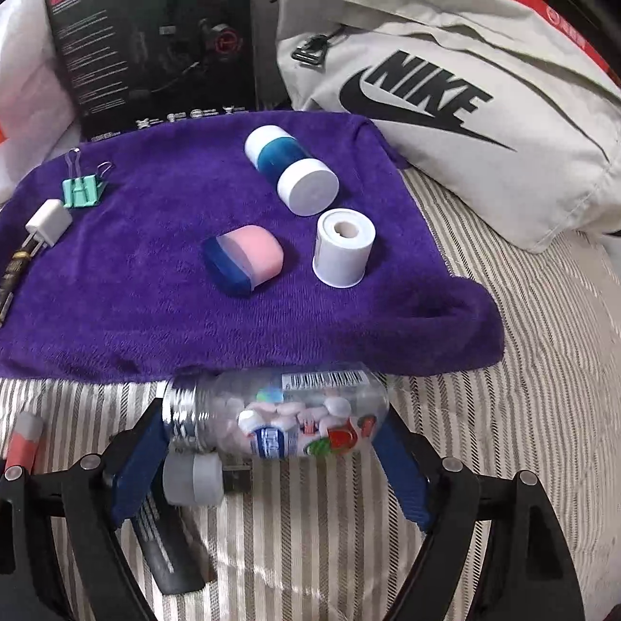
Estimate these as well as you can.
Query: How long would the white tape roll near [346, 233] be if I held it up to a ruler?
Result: Based on the photo, the length of the white tape roll near [346, 233] is estimated at 0.041 metres.
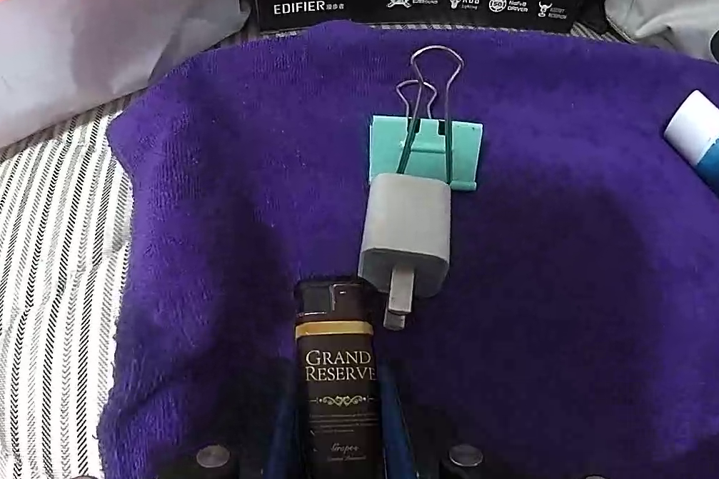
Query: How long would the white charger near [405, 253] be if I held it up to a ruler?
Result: Based on the photo, the length of the white charger near [405, 253] is estimated at 0.046 metres.
